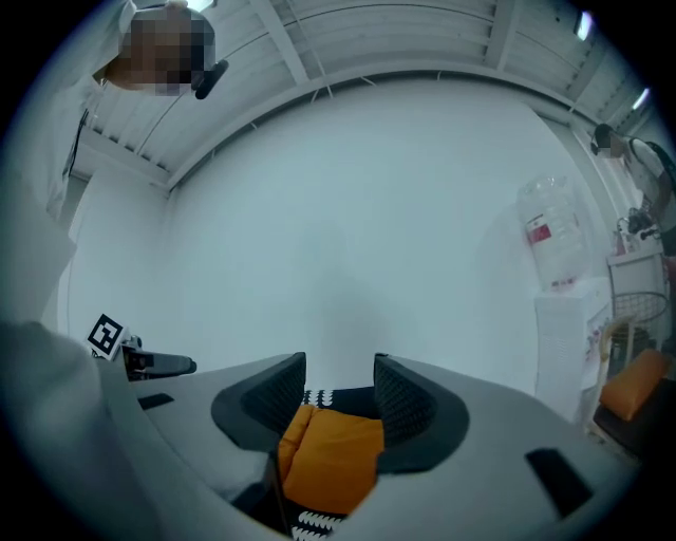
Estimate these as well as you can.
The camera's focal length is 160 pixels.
the spot at pixel (x=343, y=385) depth (metres): 0.641
more distant: the spot at pixel (x=416, y=223) or the spot at pixel (x=447, y=334): spot at pixel (x=416, y=223)
measured depth of the spot at pixel (x=319, y=333) (metres): 0.710
camera distance difference the spot at pixel (x=255, y=239) vs the spot at pixel (x=434, y=312) (metres): 0.300
the spot at pixel (x=297, y=304) depth from viewpoint (metres): 0.760
direct distance the spot at pixel (x=416, y=223)–the spot at pixel (x=255, y=239) (metres): 0.896
